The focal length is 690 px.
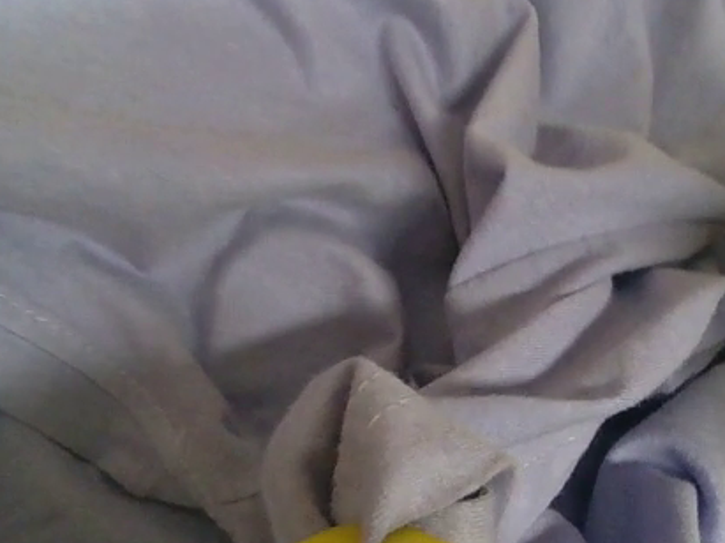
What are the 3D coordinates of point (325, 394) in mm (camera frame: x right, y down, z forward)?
(-6, 20, 111)

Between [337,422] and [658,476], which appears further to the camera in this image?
[658,476]

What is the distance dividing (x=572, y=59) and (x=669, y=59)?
4.5 cm

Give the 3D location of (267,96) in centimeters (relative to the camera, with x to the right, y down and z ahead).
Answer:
(-2.6, -4.7, 18.7)

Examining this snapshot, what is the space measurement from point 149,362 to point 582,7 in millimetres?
168

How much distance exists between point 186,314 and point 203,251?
0.016 meters

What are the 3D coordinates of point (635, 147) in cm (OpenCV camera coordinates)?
(6.7, -3.0, 17.1)

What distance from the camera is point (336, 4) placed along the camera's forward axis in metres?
0.196

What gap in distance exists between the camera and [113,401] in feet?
0.501

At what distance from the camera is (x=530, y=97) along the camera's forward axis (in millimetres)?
194

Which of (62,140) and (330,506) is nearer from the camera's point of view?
(330,506)

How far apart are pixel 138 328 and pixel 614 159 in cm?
12.0

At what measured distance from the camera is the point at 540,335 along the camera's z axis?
0.139 metres

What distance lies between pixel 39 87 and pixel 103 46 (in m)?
0.019

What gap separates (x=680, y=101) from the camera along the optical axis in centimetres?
23.4

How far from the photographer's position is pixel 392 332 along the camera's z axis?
0.173 m

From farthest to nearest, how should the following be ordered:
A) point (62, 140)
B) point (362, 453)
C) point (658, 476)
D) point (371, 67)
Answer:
point (371, 67) > point (658, 476) > point (62, 140) > point (362, 453)

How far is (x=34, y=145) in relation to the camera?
13.4 centimetres

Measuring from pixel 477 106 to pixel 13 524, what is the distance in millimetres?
150

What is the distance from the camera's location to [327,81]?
7.74 inches

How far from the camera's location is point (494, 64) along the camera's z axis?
0.676ft

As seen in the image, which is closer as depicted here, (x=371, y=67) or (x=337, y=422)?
(x=337, y=422)

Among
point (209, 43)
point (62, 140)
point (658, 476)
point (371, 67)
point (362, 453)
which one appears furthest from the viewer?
point (371, 67)
